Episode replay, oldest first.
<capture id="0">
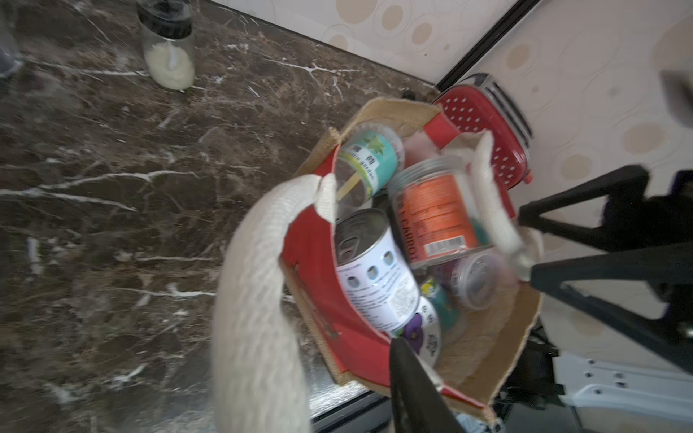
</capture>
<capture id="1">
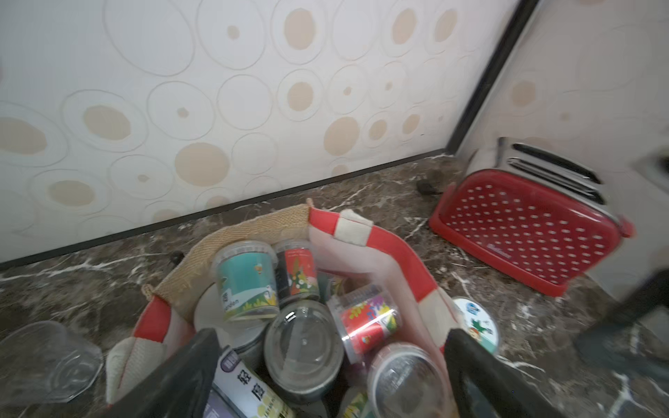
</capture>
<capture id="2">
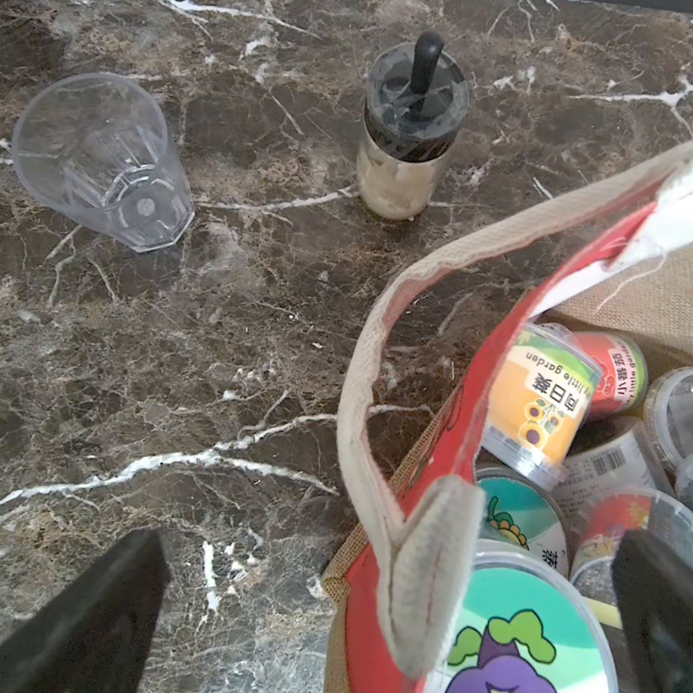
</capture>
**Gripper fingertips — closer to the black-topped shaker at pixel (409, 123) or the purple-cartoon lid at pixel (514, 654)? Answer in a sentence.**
If you compare the black-topped shaker at pixel (409, 123) and the purple-cartoon lid at pixel (514, 654), the one nearest the gripper jaws is the purple-cartoon lid.

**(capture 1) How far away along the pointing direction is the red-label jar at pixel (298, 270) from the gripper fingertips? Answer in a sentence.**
The forward offset of the red-label jar at pixel (298, 270) from the gripper's fingertips along the approach axis is 15.5 cm.

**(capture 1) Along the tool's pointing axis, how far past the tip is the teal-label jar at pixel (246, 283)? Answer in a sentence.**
Along the tool axis, the teal-label jar at pixel (246, 283) sits beyond the tool tip by 10.7 cm.

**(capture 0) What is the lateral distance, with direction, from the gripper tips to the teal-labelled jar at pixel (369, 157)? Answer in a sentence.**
The lateral shift required before the jaws line up with the teal-labelled jar at pixel (369, 157) is 2.4 cm right.

